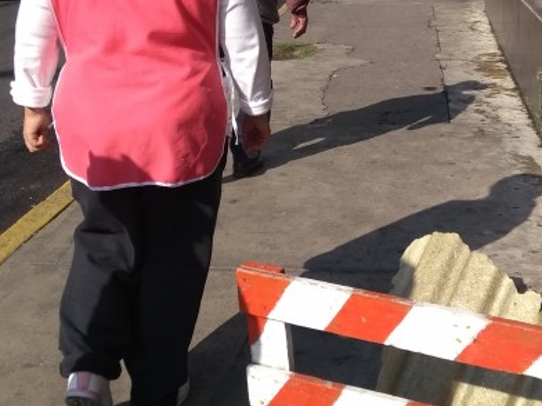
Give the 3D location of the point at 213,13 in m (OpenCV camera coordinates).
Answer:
(-0.17, -0.57, 2.73)

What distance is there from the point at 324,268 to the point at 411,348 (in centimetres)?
196

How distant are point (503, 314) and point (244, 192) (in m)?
2.20

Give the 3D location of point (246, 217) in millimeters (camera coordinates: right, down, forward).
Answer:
(-123, 73, 4869)

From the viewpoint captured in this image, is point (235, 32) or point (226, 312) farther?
point (226, 312)

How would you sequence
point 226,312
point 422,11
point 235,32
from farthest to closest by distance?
point 422,11
point 226,312
point 235,32

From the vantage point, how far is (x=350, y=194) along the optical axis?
5.15 meters

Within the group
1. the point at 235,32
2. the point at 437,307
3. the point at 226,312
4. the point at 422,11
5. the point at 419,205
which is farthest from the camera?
the point at 422,11

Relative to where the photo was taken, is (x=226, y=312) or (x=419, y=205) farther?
(x=419, y=205)

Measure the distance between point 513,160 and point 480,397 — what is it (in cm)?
301

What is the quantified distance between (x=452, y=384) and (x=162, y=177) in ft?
3.70

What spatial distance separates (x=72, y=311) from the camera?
119 inches

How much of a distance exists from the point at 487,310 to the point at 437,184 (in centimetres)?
197

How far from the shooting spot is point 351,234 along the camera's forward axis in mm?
4553

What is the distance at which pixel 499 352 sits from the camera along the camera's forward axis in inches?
81.6

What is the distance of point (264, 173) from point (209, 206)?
264 cm

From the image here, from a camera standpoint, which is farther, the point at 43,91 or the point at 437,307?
the point at 43,91

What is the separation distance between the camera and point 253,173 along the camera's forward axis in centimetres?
557

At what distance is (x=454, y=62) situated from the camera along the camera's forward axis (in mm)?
8873

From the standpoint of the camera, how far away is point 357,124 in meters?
6.65

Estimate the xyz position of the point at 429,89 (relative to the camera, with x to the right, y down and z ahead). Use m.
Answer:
(1.35, -0.97, 7.74)

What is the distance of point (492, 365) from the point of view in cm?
209

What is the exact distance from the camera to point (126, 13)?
2.63 metres
